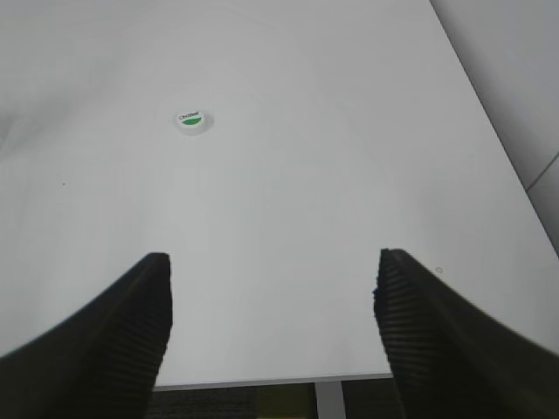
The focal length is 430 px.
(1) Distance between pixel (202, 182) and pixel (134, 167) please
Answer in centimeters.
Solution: 7.0 centimeters.
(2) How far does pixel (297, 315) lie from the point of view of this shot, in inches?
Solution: 13.9 inches.
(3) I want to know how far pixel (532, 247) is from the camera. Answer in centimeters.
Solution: 41.0 centimeters.
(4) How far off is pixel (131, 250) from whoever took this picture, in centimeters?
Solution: 37.6 centimeters.
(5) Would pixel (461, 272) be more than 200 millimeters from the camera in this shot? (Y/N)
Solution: Y.
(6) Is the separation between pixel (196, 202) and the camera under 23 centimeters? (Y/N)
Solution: N.
